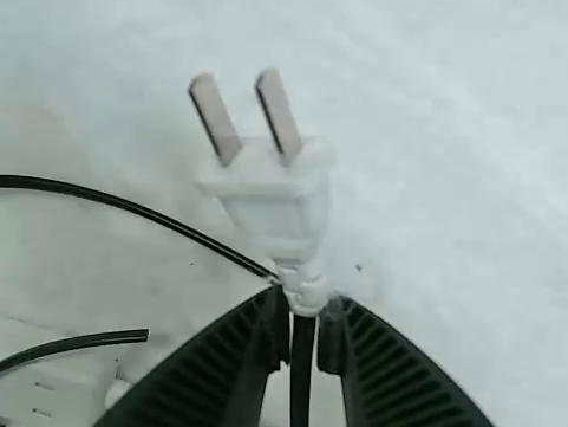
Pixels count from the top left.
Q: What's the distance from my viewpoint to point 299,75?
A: ~15.9 cm
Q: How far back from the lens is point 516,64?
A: ~14.6 cm
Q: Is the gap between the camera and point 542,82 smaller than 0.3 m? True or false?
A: true
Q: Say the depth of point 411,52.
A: ~15.0 cm
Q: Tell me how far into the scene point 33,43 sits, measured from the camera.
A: ~17.3 cm
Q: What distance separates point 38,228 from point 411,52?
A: ~14.1 cm
